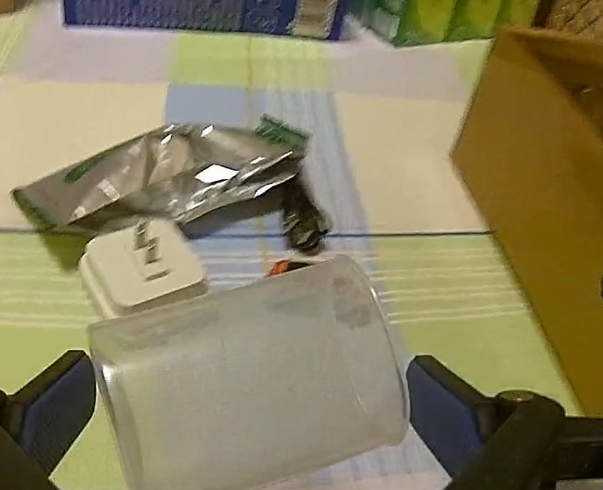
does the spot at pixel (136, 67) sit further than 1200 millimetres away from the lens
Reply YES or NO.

NO

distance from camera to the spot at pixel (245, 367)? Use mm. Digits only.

138

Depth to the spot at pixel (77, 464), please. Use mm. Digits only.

273

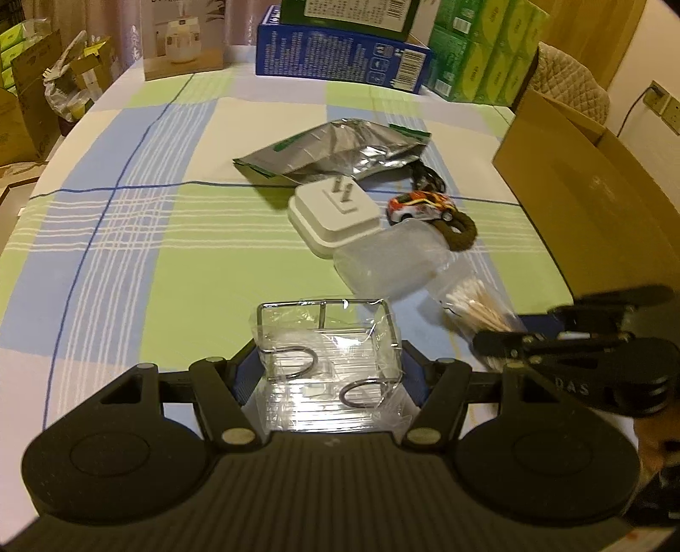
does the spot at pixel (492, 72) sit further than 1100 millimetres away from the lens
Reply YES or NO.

NO

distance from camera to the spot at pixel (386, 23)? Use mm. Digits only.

370

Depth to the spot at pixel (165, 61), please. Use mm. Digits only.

368

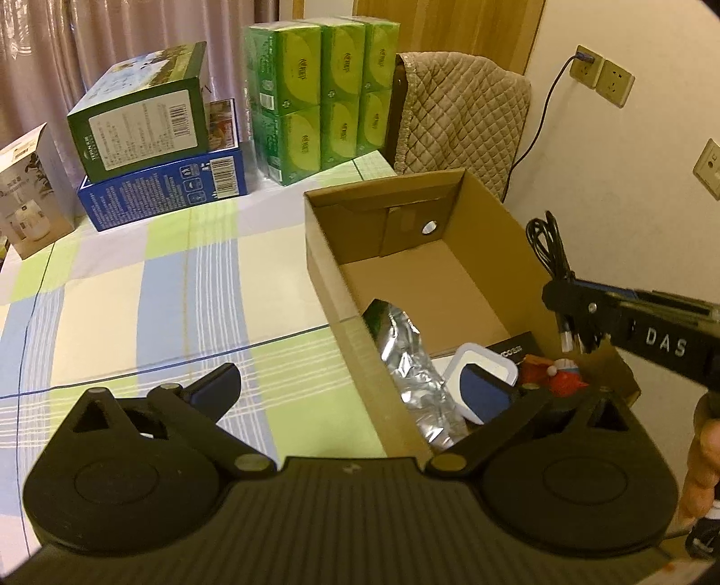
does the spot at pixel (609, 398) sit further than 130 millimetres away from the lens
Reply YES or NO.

NO

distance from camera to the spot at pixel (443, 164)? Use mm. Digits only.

770

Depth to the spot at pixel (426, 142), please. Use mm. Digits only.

700

